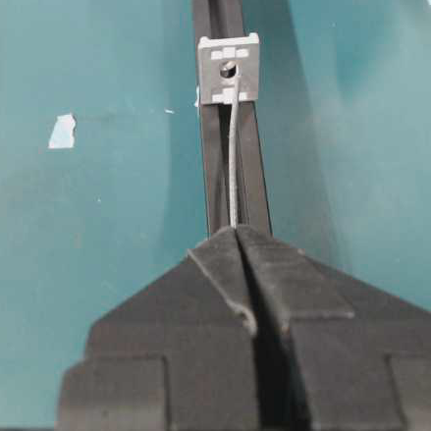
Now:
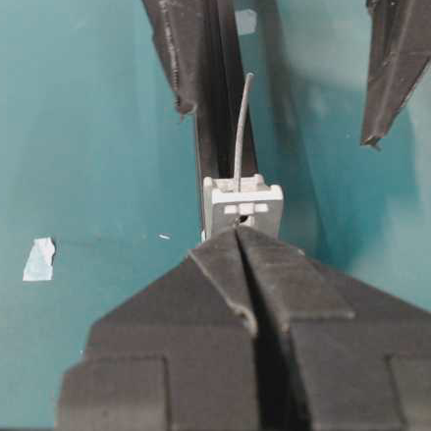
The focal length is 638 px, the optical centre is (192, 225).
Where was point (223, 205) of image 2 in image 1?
[209, 50]
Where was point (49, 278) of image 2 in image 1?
[71, 146]
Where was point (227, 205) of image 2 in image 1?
[213, 51]
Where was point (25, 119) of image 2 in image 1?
[46, 21]
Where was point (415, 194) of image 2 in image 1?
[392, 70]
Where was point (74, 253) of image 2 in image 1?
[92, 126]
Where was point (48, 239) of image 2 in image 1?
[70, 115]
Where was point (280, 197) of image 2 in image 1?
[256, 41]
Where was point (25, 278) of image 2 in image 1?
[50, 146]
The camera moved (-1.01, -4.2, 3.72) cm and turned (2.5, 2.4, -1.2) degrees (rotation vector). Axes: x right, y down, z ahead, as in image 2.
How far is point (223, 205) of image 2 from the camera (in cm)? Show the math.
Same point in image 1: (209, 50)
Lens distortion: small
With the camera's turn undone = (209, 50) rotated by (-2.5, -2.4, 1.2) degrees = (186, 80)
Shift in y = 80 − 205 = -125 px
Pixels from centre = 80 − 225 = -145 px
Depth = (focal length × move down − pixels from centre × move ahead) / shift = (638 × (-4.2) − (-145) × 3.72) / (-125) = (-2679.6 − (-539.4)) / (-125) = -2140.2 / (-125) = 17.1 cm
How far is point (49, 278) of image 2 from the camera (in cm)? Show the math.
Same point in image 1: (71, 146)
Lens distortion: small
With the camera's turn undone = (71, 146) rotated by (-2.5, -2.4, 1.2) degrees = (45, 171)
Shift in y = 171 − 278 = -107 px
Pixels from centre = 171 − 225 = -54 px
Depth = (focal length × move down − pixels from centre × move ahead) / shift = (638 × (-4.2) − (-54) × 3.72) / (-107) = (-2679.6 − (-200.88)) / (-107) = -2478.72 / (-107) = 23.2 cm
